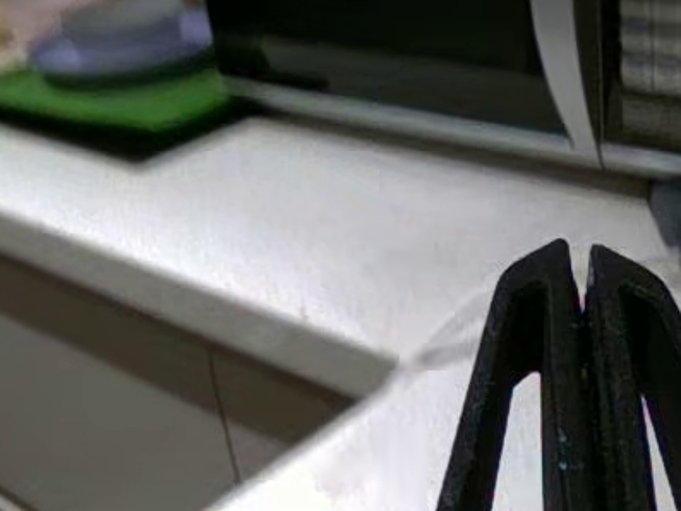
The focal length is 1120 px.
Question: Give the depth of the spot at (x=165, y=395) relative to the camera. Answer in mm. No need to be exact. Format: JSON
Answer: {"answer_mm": 854}

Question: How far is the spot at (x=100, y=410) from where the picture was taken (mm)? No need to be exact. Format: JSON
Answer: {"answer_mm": 948}

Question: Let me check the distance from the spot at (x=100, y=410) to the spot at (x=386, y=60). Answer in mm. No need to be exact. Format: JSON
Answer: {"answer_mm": 378}

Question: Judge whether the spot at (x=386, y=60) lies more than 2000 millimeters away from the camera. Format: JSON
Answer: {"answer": false}

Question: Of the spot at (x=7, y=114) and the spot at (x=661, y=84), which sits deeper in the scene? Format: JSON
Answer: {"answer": "spot at (x=7, y=114)"}

